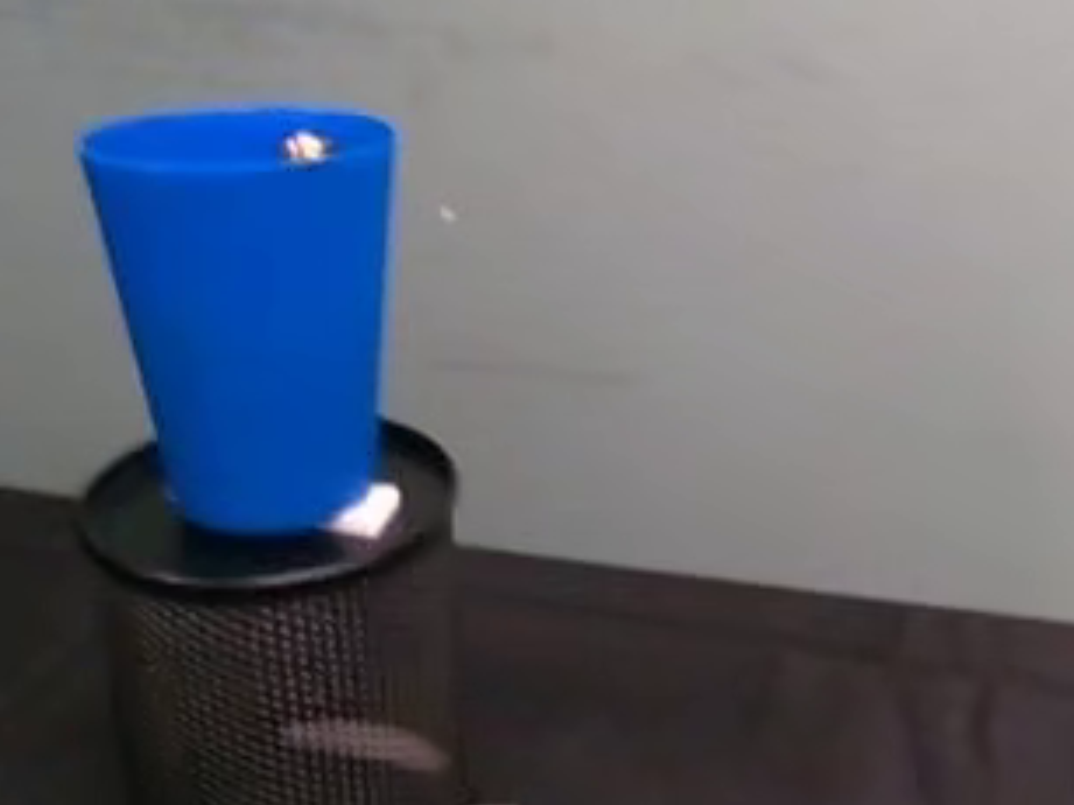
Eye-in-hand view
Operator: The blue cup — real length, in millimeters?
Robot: 94
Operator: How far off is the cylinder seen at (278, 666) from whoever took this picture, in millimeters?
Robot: 284
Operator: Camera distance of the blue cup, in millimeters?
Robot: 257
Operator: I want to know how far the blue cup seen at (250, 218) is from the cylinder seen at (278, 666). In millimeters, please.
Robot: 93
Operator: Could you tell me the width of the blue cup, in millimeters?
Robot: 50
